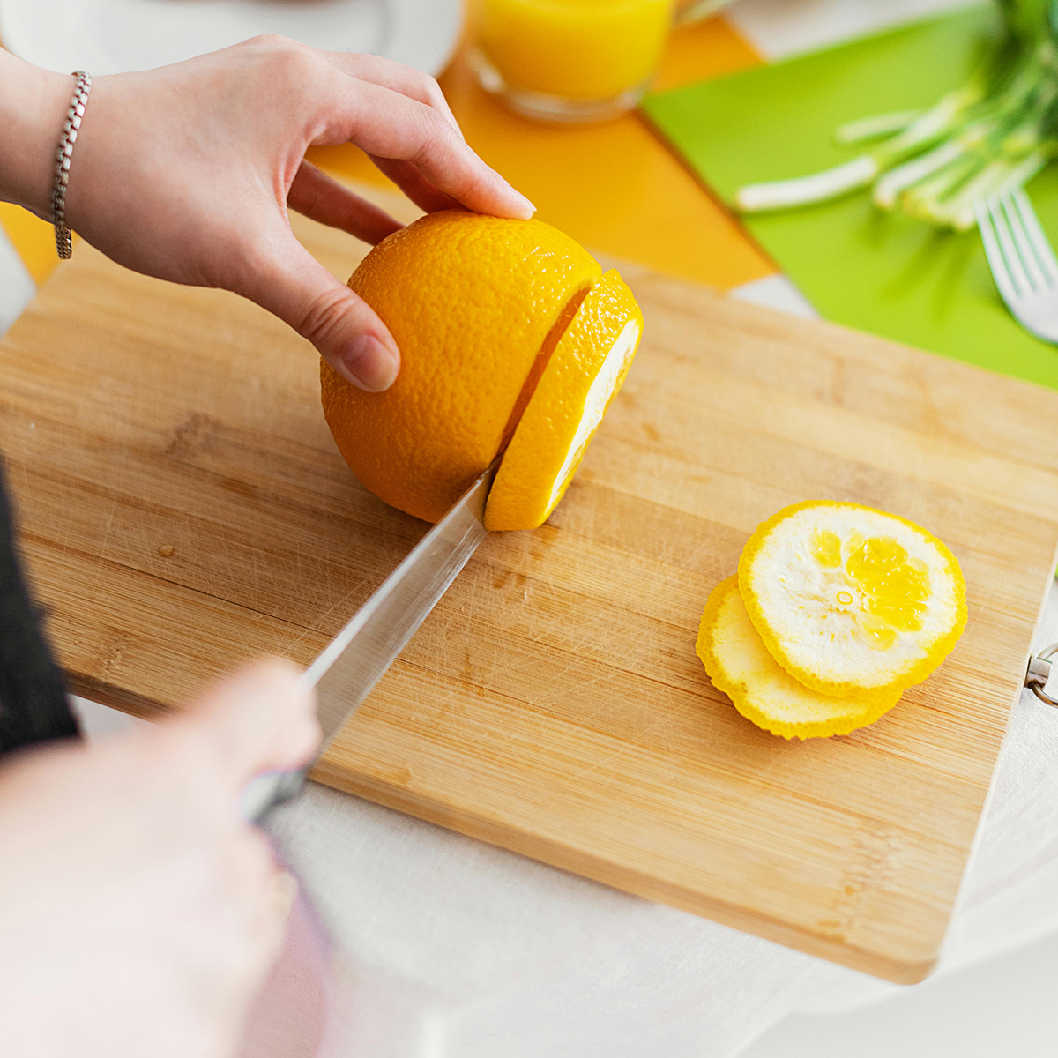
### Can I get the width of the stack of orange slice at [830, 619] in cm? Number only.
7.4

